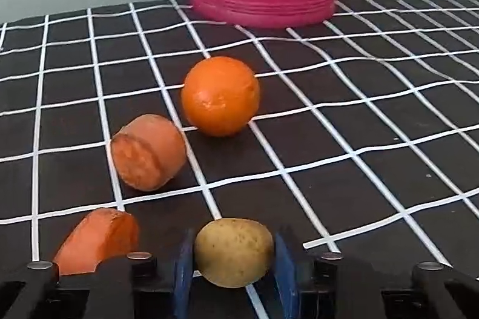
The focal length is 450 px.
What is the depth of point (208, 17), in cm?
37.3
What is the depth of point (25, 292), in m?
0.080
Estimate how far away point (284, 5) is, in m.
0.352
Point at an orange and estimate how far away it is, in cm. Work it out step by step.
Pixel: (220, 93)
Edges: (220, 56), (220, 136)
Apparent size = 136 − 56 = 80 px
Actual size ≈ 3.9 cm
Depth = focal length × actual size / apparent size = 450 × 3.9 / 80 = 21.9 cm
